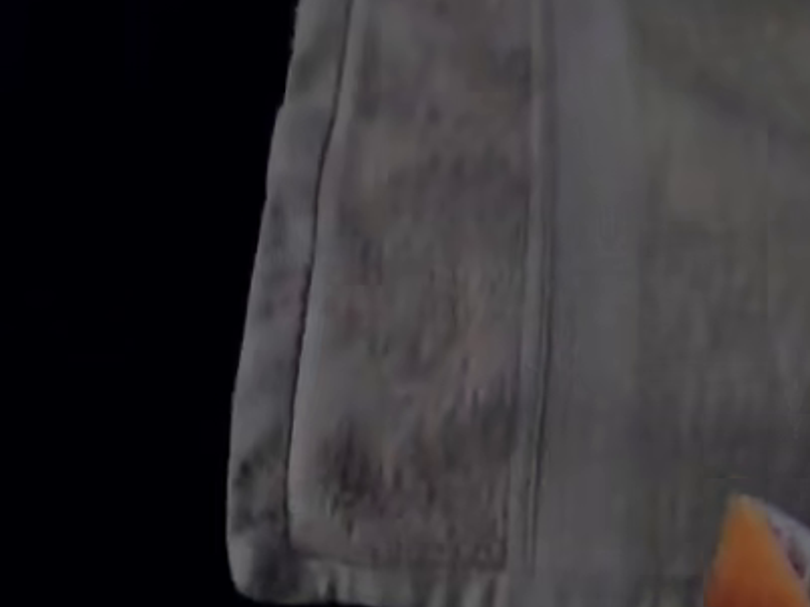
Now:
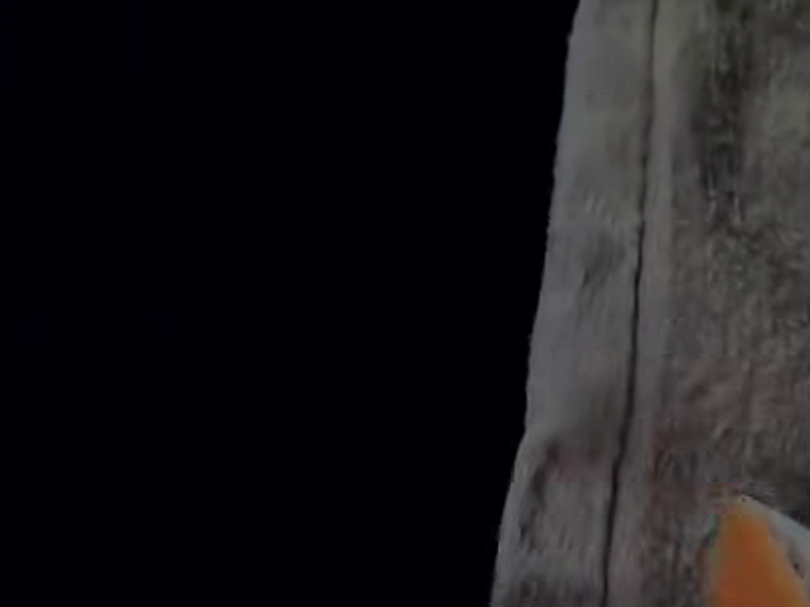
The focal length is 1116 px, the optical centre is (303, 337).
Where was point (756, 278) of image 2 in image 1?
out of view
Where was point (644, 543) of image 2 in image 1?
out of view
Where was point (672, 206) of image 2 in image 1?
out of view
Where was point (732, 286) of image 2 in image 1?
out of view
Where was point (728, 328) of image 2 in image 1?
out of view
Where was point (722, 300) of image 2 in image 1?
out of view
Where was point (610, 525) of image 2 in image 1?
out of view
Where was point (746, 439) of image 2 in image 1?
out of view
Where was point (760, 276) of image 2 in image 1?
out of view
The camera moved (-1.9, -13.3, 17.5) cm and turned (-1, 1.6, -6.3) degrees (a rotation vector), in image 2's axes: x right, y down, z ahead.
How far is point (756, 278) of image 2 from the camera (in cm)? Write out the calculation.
Match in image 1: out of view, so can't triangulate
Depth ≈ 13.6 cm
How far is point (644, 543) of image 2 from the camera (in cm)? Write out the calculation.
Match in image 1: out of view, so can't triangulate
Depth ≈ 12.4 cm
